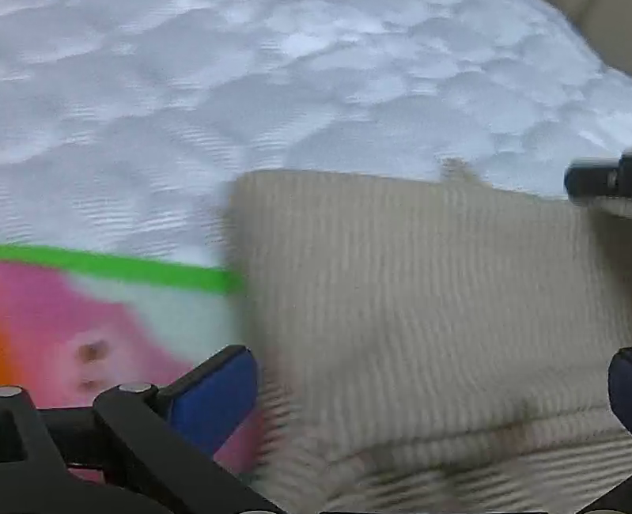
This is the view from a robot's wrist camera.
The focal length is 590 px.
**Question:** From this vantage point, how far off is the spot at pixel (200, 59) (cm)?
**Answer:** 33.7 cm from the camera.

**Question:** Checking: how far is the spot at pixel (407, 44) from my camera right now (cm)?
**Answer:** About 41.4 cm from the camera.

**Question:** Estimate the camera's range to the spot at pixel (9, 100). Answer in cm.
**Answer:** It's about 27.1 cm away.

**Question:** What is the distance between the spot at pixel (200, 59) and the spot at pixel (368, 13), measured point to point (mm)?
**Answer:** Somewhere around 161 mm.

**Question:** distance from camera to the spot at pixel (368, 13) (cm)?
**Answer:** 43.2 cm from the camera.

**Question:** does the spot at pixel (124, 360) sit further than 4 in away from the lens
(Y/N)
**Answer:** Y.

